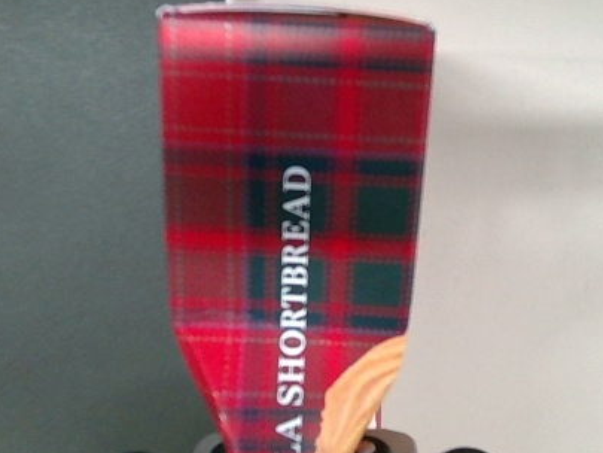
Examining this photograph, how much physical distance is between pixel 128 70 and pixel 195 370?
0.157 meters

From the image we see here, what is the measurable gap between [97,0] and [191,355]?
16.9 cm

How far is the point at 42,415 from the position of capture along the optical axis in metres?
0.257

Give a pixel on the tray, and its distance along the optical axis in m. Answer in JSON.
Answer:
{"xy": [585, 131], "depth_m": 0.226}

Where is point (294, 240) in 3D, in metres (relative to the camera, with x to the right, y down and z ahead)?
(-0.001, 0.002, 0.091)

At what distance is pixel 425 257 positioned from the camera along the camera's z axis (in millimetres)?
239

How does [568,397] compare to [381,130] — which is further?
[568,397]

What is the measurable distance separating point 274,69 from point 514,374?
21.5cm

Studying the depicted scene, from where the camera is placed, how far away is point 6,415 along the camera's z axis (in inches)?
10.10

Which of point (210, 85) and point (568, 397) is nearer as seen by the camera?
point (210, 85)

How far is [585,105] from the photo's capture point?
22.3 cm

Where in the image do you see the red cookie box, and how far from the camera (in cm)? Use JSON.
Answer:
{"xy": [297, 251], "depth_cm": 9.2}

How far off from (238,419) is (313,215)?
3.7cm

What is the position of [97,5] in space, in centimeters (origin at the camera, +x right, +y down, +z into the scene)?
(-7.5, -8.2, 21.8)

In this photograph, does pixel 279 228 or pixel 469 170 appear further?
pixel 469 170

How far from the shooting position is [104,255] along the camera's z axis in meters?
0.240

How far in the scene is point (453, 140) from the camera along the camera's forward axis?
22.7 centimetres

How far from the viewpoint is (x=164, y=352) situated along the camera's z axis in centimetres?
25.0

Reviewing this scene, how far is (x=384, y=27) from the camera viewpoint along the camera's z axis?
3.22 inches
